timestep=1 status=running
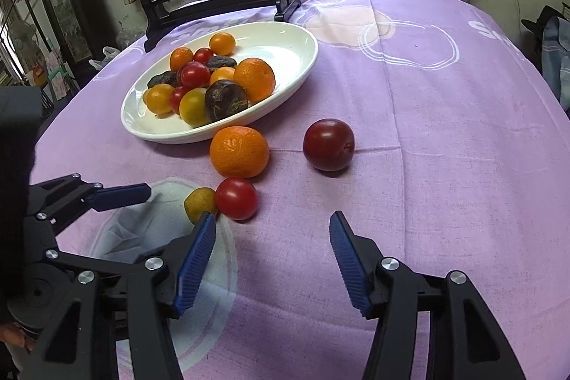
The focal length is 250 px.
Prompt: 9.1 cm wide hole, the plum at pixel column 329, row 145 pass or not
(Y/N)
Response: Y

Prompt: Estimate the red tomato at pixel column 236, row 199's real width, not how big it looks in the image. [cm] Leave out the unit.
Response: 3.1

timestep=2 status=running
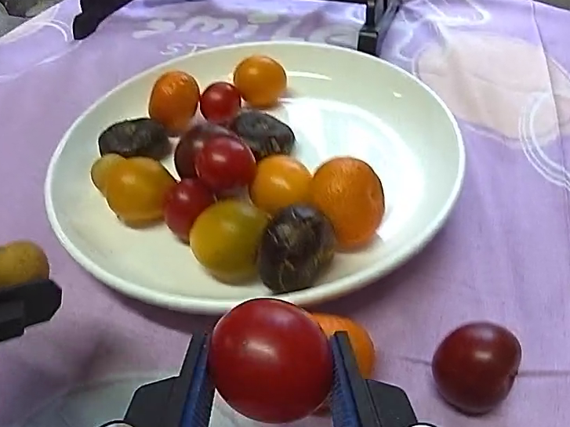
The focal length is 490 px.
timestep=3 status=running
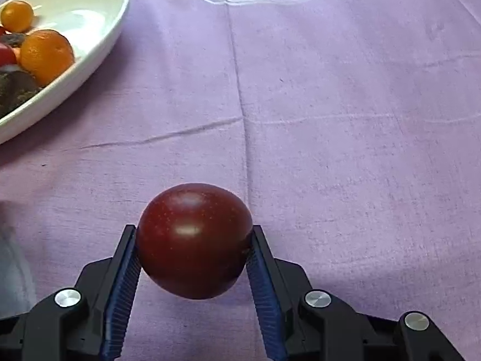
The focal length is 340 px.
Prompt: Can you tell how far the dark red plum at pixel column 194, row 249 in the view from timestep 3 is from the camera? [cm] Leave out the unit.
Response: 9.7

